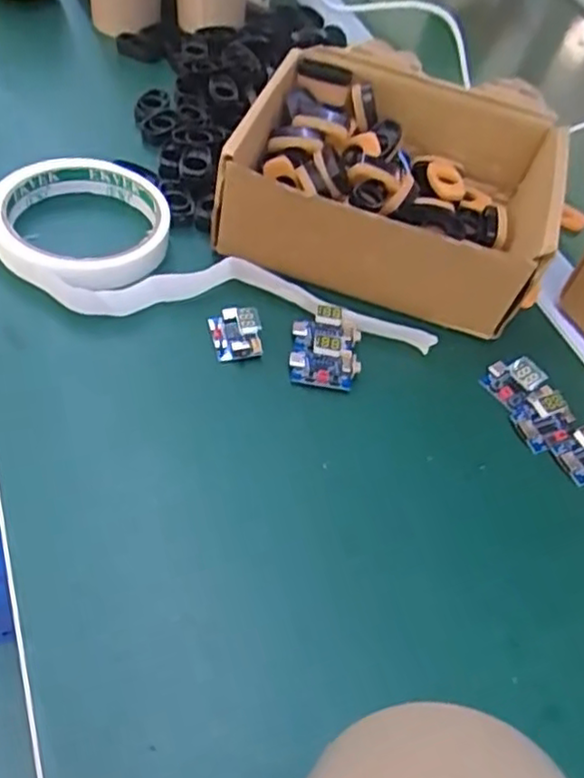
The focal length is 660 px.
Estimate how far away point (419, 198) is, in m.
0.346
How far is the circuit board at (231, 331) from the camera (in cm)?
32.4
